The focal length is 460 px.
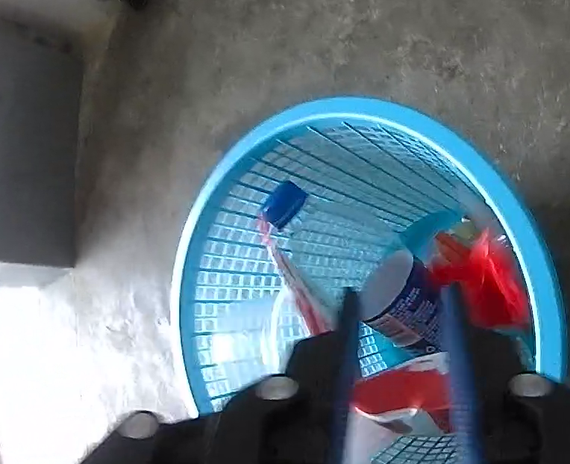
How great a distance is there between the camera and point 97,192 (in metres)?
0.91

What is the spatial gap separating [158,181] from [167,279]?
0.16m

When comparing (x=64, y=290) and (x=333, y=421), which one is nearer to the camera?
(x=333, y=421)

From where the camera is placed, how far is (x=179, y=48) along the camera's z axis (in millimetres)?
744

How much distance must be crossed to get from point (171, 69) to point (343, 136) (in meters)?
0.61

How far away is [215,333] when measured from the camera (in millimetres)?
309

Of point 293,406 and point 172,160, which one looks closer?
point 293,406

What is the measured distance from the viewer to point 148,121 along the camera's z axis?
0.78 m

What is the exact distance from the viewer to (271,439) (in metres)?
0.08

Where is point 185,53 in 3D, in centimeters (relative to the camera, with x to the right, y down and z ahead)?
(-18.0, -29.1, 72.7)

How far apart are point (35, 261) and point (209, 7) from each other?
0.65 meters

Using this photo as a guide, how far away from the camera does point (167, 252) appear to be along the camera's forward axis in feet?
2.25

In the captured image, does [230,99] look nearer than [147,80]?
Yes

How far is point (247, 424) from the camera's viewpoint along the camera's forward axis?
75mm

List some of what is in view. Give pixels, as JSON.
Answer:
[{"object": "can", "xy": [403, 301]}]

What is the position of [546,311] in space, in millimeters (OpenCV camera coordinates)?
(86, 29, 135)

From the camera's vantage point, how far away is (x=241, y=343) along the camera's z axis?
12.27 inches

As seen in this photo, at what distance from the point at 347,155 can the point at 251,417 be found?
0.635 ft
